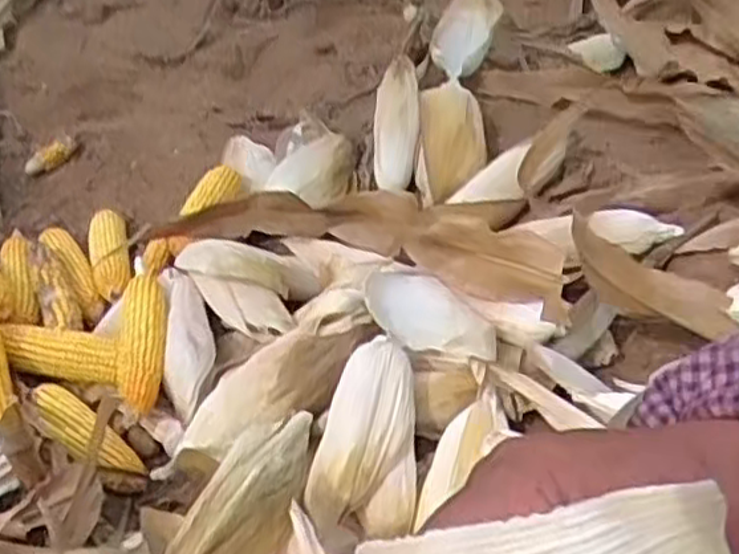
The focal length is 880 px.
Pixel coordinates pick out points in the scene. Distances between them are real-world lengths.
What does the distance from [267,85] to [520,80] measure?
16.91 inches

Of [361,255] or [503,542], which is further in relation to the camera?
[361,255]

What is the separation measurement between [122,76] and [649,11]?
0.948 m

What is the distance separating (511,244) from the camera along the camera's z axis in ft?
3.093

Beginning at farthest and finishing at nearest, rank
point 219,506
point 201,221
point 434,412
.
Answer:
point 201,221
point 434,412
point 219,506

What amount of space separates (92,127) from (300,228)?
52.0 centimetres

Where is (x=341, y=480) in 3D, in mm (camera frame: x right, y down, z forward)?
(-27, 198, 857)

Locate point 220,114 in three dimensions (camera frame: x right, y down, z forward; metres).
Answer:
(-0.252, -0.276, 1.487)

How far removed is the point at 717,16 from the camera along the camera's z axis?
1.348 metres

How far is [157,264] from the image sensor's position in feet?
4.037

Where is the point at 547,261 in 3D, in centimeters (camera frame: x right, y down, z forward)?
(18.5, -1.6, 90.7)

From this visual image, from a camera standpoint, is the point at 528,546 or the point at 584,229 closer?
the point at 528,546

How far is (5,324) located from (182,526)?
0.425m

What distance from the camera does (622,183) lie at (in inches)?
45.79

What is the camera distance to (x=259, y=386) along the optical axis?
93.2cm

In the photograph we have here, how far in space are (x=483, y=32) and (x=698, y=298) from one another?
0.657m

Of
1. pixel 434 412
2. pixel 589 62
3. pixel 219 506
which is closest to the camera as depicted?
pixel 219 506

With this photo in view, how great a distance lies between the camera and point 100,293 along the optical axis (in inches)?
45.93

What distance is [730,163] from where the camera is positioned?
1.021 m

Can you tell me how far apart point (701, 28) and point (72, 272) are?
1.068 m

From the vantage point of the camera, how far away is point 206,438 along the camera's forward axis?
916 millimetres

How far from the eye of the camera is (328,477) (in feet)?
2.798

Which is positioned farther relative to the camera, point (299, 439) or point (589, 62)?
point (589, 62)
